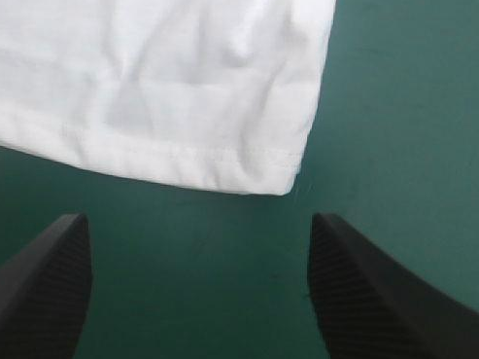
Alignment to the fabric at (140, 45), two components please: lateral and vertical. [cm] left: 2.9 and up: 2.1
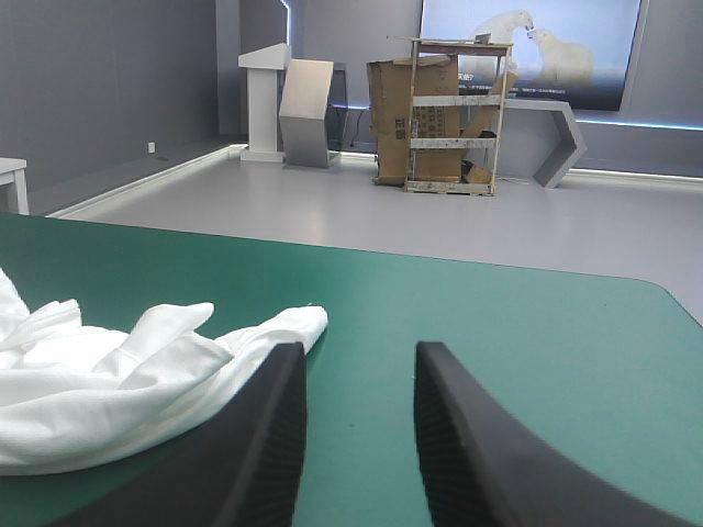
Alignment to the fabric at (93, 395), two components please: lateral and vertical. [cm] left: 15.7 and down: 13.2
